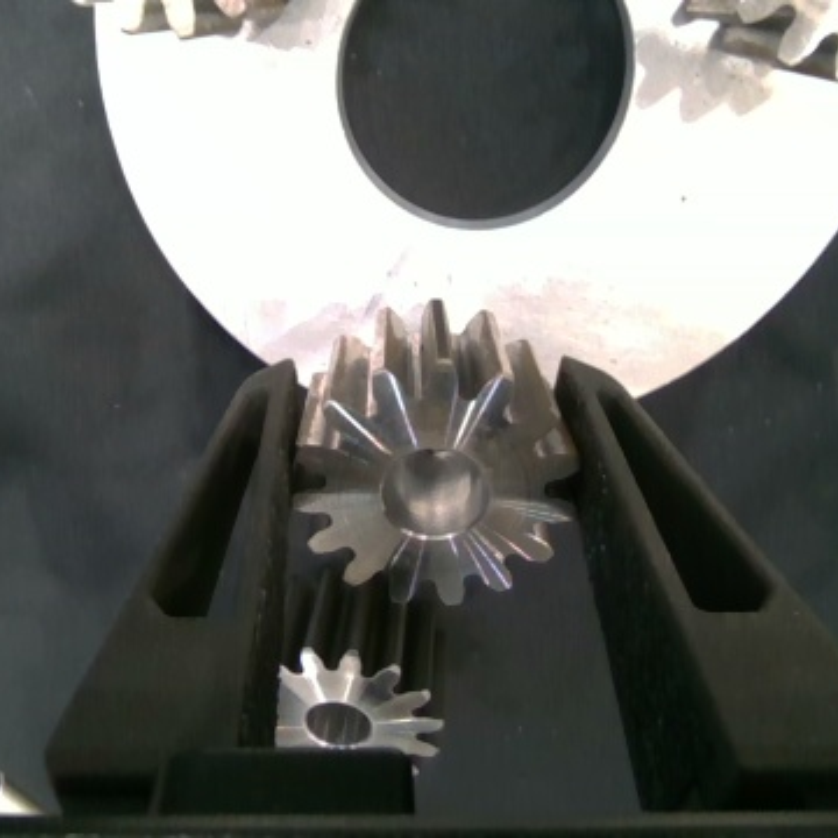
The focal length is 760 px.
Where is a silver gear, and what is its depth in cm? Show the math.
Pixel: (434, 462)
Edges: (298, 446), (575, 458)
Span in pixels = sqrt((575 - 298)^2 + (458 - 446)^2) = 277 px
Actual span ≈ 3.8 cm
Depth = focal length * actual span / span in pixels = 760 * 3.8 / 277 = 10.4 cm
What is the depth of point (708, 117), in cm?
13.1
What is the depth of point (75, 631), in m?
0.220
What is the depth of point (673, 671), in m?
0.075
